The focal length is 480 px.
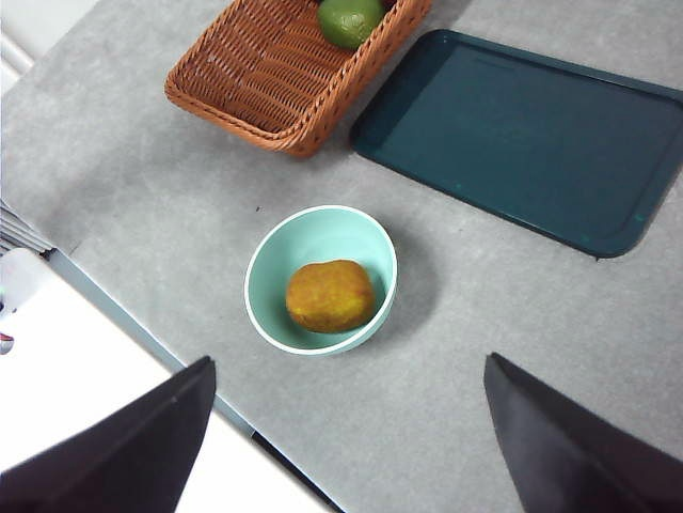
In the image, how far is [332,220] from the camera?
388 millimetres

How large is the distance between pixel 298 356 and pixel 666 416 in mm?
260

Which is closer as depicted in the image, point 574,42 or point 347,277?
point 347,277

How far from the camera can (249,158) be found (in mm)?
503

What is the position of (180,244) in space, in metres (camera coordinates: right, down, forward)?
(-0.168, -0.011, 0.479)

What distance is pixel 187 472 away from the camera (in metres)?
0.106

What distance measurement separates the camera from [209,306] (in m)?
0.439

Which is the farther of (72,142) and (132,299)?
(72,142)

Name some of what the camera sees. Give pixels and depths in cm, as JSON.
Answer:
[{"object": "dark tray", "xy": [523, 133], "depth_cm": 42.0}, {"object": "golden oval fruit", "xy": [329, 296], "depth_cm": 35.9}, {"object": "green fruit", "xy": [351, 17], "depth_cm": 46.5}, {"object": "desk", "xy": [161, 204], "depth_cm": 50.9}]

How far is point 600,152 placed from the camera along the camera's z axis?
0.392 m

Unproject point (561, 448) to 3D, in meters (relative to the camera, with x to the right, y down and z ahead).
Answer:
(0.037, 0.034, 0.085)

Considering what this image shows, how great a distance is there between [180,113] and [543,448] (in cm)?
56.2

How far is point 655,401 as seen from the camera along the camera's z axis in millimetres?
312

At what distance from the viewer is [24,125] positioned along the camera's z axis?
637mm

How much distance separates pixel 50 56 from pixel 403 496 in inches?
29.25

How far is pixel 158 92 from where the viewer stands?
590 mm

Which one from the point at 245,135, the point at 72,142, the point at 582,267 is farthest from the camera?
the point at 72,142

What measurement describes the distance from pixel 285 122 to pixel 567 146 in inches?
10.62
